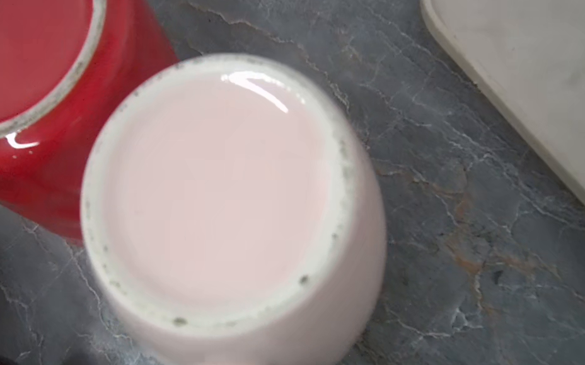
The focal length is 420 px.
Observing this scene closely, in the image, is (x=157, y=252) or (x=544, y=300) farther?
(x=544, y=300)

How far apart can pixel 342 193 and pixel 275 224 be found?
0.51 inches

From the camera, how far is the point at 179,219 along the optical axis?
79mm

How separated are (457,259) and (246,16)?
143 mm

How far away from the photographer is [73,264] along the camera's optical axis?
0.179 meters

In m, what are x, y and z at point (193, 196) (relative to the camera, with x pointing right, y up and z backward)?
(-0.019, -0.003, -0.081)

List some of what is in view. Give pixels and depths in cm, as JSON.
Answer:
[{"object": "pink mug", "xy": [229, 198], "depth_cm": 8.1}]

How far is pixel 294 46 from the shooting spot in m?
0.211

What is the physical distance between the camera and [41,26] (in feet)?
0.382

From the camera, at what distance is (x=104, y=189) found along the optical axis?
8.1 centimetres

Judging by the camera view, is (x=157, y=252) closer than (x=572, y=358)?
Yes

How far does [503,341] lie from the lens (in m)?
0.165

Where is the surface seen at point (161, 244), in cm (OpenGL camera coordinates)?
(-2.5, -1.1, -7.7)

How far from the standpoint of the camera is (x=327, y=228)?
0.078m

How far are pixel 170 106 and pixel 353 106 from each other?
0.409ft

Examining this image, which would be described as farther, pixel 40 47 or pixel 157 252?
pixel 40 47

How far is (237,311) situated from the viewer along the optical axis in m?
0.074

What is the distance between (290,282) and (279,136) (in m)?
0.026
